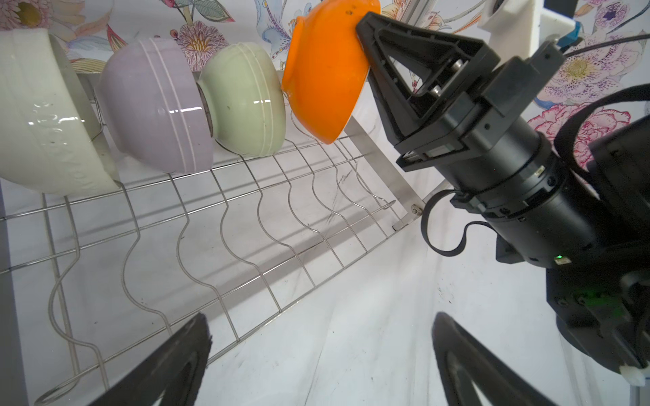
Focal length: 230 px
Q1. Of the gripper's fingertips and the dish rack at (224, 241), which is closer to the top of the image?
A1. The dish rack at (224, 241).

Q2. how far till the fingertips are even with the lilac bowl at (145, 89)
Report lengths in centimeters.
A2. 12.3 cm.

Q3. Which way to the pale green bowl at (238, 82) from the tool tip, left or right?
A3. Left.

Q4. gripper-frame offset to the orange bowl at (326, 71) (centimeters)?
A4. Right: 0.6 cm / up: 9.0 cm / forward: 12.7 cm.

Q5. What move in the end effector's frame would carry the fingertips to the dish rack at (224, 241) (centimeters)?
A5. Left: 10.5 cm / down: 6.7 cm / forward: 14.6 cm.

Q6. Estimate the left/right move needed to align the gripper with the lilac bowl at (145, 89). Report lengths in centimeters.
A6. Left: 12.7 cm.

